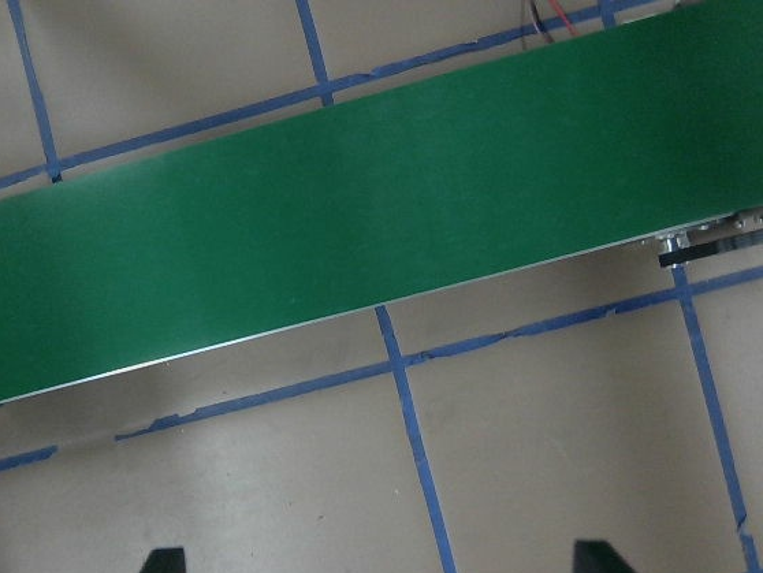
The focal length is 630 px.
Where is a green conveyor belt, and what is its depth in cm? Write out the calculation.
Position in the image: (600, 140)
Edges: (299, 117), (350, 310)
Size in pixels = √((350 − 299)² + (310 − 117)²) = 200 px
Actual size ≈ 14.5 cm
Distance from the camera = focal length × actual size ÷ size in pixels = 630 × 14.5 ÷ 200 = 45.7 cm
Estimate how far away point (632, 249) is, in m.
0.516
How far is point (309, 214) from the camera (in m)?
0.460
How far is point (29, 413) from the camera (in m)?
0.552
